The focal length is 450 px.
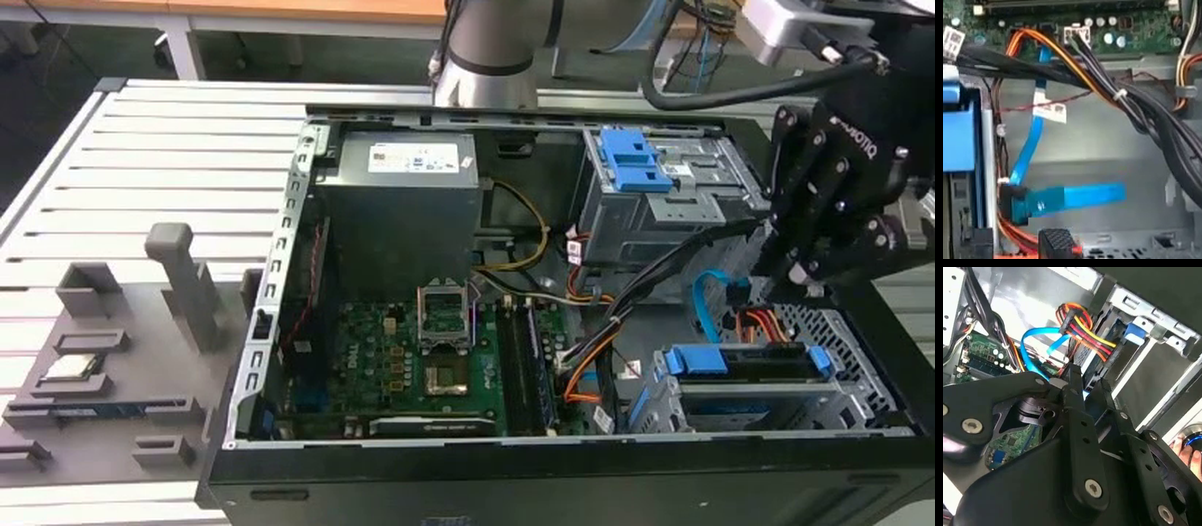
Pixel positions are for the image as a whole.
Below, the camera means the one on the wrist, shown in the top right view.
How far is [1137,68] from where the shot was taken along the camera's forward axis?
357 mm

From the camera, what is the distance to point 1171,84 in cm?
36.1

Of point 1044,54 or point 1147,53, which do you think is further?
point 1147,53

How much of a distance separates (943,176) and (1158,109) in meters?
0.145

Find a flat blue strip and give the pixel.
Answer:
[1078, 196]

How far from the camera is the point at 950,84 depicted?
0.639 ft

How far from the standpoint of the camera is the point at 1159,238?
379 millimetres

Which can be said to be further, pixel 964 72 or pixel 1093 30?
pixel 1093 30

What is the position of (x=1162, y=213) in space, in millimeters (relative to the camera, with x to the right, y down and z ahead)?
(69, 66, 382)

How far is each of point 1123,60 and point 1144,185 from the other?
0.102 m

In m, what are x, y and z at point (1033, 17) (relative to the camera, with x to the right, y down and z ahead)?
(-0.029, -0.084, 0.327)

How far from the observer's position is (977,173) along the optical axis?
209 mm

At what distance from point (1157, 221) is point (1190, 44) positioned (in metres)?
0.142

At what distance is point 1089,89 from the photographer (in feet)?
0.983

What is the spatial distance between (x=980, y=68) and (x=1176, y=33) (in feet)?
0.518

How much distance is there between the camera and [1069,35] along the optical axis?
0.316 meters

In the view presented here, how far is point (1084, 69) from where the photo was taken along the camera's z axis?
29.1 centimetres

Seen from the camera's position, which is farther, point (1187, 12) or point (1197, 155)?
point (1187, 12)
